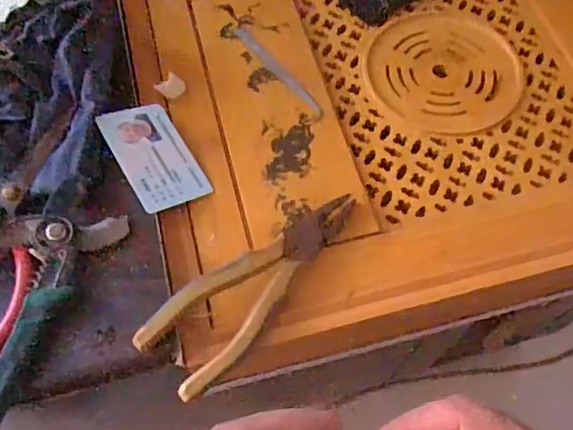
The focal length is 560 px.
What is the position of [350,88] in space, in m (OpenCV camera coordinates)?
(0.053, -0.104, 0.461)

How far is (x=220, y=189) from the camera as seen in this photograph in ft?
1.359

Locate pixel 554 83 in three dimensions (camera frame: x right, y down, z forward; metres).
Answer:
(0.221, -0.109, 0.463)

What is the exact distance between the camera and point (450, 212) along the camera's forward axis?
41.1 cm

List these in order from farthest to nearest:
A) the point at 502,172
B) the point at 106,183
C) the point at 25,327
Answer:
the point at 502,172 → the point at 106,183 → the point at 25,327

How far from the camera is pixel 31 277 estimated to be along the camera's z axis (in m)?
0.349

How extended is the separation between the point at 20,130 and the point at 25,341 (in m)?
0.151

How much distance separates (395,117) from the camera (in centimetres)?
45.0

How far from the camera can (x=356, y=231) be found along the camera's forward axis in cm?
39.8

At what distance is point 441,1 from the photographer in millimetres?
507

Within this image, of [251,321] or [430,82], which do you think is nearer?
[251,321]

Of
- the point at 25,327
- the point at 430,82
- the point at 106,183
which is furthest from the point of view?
the point at 430,82

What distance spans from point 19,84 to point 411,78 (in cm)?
30.5

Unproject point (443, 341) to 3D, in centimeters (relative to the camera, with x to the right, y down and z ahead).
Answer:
(19.0, 15.2, 67.5)

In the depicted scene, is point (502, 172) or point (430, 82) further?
point (430, 82)

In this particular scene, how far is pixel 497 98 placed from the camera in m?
0.458

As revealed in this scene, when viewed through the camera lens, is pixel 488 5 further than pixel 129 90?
Yes

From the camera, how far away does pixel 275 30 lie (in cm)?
48.6

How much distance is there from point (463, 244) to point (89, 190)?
0.873 ft

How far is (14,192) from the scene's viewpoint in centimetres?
38.1

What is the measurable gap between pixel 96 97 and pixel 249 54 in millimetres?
135

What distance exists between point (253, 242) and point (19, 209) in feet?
0.518

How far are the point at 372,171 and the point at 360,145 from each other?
25 millimetres
